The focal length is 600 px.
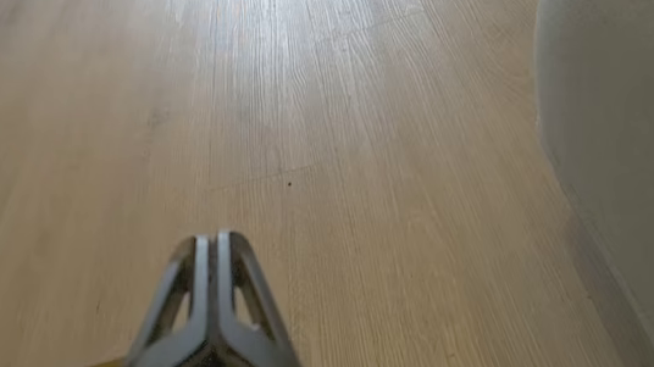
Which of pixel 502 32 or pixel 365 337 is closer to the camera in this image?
pixel 365 337

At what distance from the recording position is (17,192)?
3.097ft

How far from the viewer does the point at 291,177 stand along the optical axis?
807 mm

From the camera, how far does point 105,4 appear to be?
141.0 centimetres

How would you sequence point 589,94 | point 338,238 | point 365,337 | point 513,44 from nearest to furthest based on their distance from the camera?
point 589,94 < point 365,337 < point 338,238 < point 513,44

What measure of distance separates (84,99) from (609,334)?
3.037 ft

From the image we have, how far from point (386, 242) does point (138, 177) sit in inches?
16.02

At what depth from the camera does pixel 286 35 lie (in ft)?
3.491

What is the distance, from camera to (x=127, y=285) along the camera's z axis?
742 mm

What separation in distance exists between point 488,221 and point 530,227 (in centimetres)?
4.0

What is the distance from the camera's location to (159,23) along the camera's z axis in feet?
4.086

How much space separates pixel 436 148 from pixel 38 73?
0.922 metres

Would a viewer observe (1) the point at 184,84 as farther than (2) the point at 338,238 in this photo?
Yes

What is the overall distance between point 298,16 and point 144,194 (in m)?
0.460

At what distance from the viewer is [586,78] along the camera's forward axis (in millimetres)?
422

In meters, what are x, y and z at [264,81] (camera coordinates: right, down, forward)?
(-0.103, -0.169, 0.988)

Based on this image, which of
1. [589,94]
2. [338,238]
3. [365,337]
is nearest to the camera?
[589,94]

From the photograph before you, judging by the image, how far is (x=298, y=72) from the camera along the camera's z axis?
0.975 metres

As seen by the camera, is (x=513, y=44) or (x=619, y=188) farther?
(x=513, y=44)

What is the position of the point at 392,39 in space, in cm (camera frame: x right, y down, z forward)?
(10.0, -22.6, 97.1)

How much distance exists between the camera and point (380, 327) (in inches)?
24.49

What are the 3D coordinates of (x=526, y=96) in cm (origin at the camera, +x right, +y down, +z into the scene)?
(24.1, -10.8, 80.0)

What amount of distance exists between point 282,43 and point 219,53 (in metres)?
0.127
